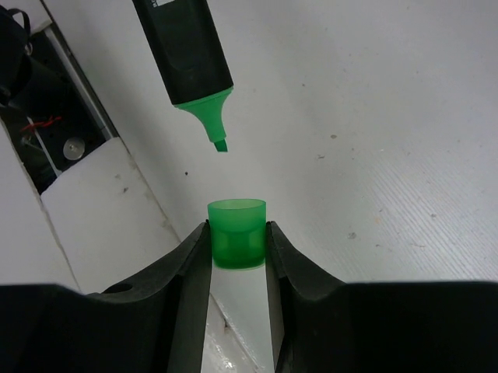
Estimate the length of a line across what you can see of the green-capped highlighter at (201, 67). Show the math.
Actual span ≈ 2.4 cm
Edges: (164, 81), (224, 59)
Span in the image = √((224 − 164)² + (81 − 59)²) = 64 px
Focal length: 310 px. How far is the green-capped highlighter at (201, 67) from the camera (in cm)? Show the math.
Depth = focal length × actual span ÷ span in the image = 310 × 2.4 ÷ 64 = 11.6 cm
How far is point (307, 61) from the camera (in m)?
0.355
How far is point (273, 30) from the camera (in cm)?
36.8
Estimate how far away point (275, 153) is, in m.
0.344
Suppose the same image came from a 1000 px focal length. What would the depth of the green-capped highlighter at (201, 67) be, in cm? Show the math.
Depth = focal length × actual span ÷ span in the image = 1000 × 2.4 ÷ 64 = 37.5 cm
